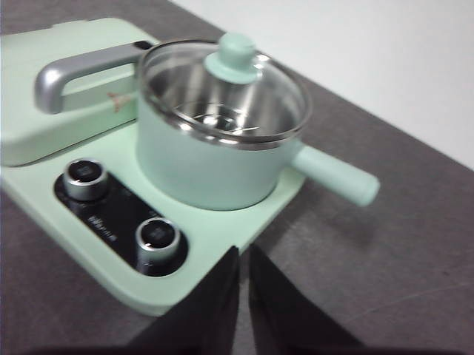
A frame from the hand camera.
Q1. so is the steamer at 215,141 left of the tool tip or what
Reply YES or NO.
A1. YES

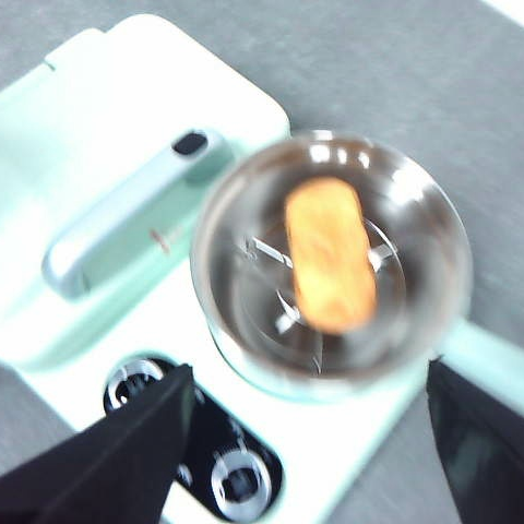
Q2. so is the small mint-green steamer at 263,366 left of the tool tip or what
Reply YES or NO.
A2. YES

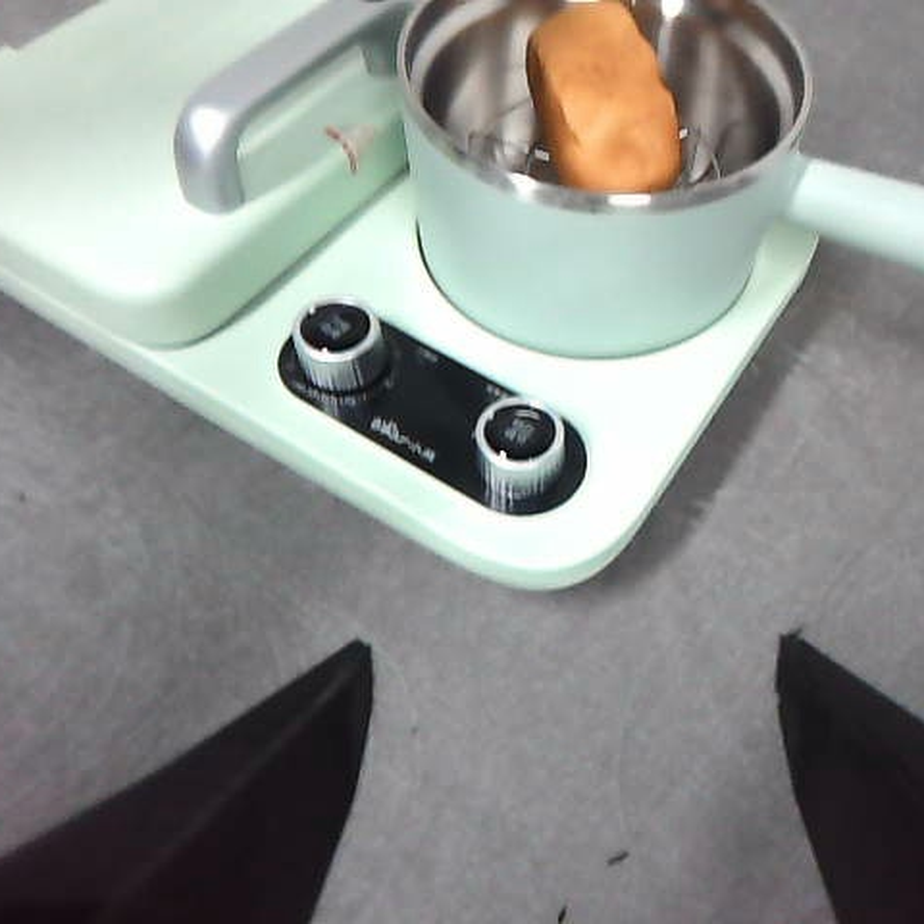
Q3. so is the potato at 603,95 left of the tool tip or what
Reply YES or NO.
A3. NO

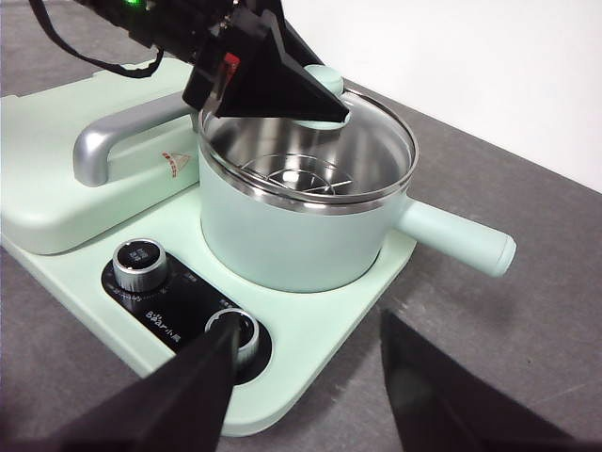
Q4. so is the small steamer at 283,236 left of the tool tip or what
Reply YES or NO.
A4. YES

